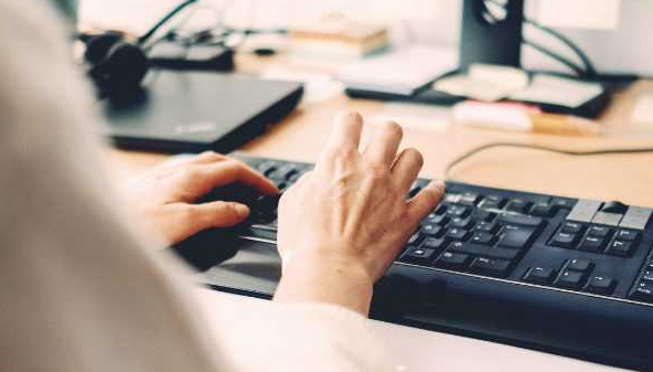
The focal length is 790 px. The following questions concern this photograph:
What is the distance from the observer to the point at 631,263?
531 mm

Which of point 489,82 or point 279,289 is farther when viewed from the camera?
point 489,82

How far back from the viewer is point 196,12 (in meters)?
1.40

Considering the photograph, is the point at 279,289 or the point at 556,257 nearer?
the point at 279,289

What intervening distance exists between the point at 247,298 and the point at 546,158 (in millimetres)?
398

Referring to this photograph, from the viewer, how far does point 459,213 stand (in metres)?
0.62

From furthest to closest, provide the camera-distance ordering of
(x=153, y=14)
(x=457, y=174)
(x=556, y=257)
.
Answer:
(x=153, y=14) > (x=457, y=174) > (x=556, y=257)

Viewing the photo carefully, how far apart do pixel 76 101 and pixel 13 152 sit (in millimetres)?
32

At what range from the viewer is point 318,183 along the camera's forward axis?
57 centimetres

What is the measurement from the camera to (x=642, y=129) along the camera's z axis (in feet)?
2.91

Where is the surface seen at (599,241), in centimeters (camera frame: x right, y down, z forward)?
(19, 4, 56)

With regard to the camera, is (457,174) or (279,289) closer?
(279,289)

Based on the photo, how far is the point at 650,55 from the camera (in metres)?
1.09

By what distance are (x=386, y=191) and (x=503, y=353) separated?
15cm

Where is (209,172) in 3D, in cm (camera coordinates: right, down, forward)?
(-10, -1, 67)

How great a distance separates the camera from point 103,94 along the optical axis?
38.2 inches

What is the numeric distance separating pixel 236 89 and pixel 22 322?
78 cm

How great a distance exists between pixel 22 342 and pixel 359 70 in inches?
35.1

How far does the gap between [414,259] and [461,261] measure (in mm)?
33

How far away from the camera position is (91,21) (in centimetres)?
151

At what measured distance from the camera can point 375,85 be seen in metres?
1.00

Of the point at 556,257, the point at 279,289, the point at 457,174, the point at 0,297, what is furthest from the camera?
the point at 457,174

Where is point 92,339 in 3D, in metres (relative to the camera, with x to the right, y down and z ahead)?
(-0.07, 0.04, 0.23)
